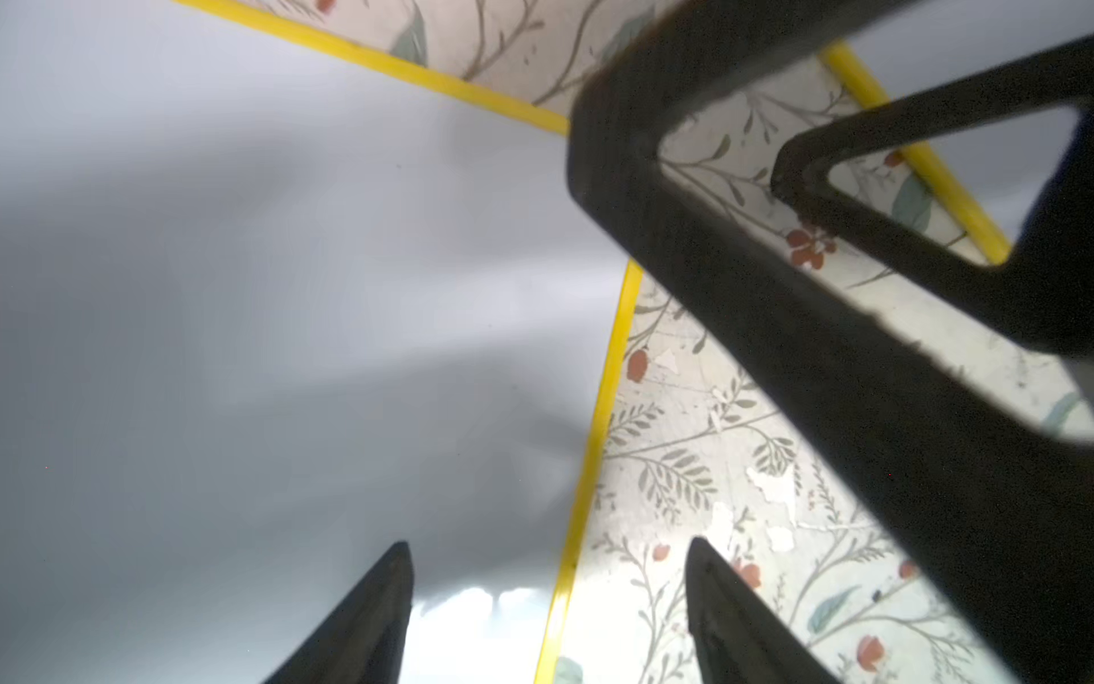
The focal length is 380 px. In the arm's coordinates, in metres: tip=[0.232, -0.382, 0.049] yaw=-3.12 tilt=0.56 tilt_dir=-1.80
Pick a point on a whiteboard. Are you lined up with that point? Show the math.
Whiteboard: at (313, 279)
Spot straight below the gripper: (531, 511)
Gap right in the picture ≈ -0.069 m
Gap up in the picture ≈ 0.071 m
Picture right, in the arm's axes = (cos(yaw), sin(yaw)) = (cos(-3.12), sin(-3.12)) = (-1.000, -0.022)
Picture up, in the arm's axes = (-sin(yaw), cos(yaw)) = (0.022, -1.000)
Move = gap right × picture right + gap up × picture up = -0.069 × (-1.000, -0.022) + 0.071 × (0.022, -1.000) = (0.071, -0.069) m
Target = tip + move = (0.232, -0.382) + (0.071, -0.069) = (0.303, -0.451) m
Length of the move = √(0.071² + (-0.069)²) = 0.099 m
Lined up (within 0.02 m)? 0.099 ≥ 0.02, so no
